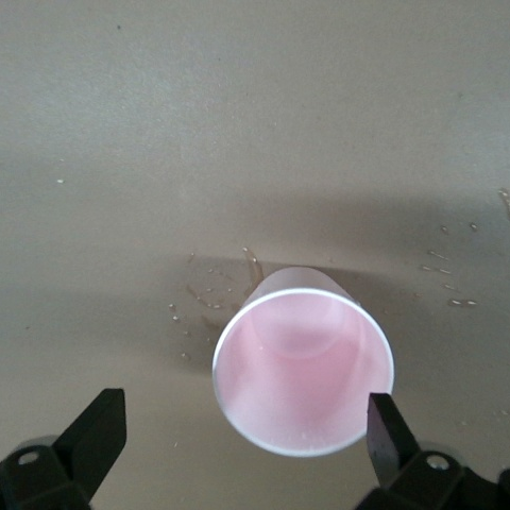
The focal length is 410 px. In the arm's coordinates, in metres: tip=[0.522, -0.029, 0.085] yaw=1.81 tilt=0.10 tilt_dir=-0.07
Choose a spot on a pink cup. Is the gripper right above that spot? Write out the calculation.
Pink cup: at (302, 356)
Spot straight below the gripper: (261, 333)
Error right in the image ≈ 0.025 m
Error up in the image ≈ -0.015 m
Image right, in the arm's axes = (cos(yaw), sin(yaw)) = (cos(1.81), sin(1.81)) = (-0.237, 0.972)
Image up, in the arm's axes = (-sin(yaw), cos(yaw)) = (-0.972, -0.237)
Move = error right · image right + error up · image up = 0.025 · (-0.237, 0.972) + (-0.015) · (-0.972, -0.237) = (0.009, 0.028) m
New position = tip + move = (0.522, -0.029) + (0.009, 0.028) = (0.531, -0.001) m
Length of the move = √(0.009² + 0.028²) = 0.029 m
Lined up (within 0.02 m)? 0.029 ≥ 0.02, so no
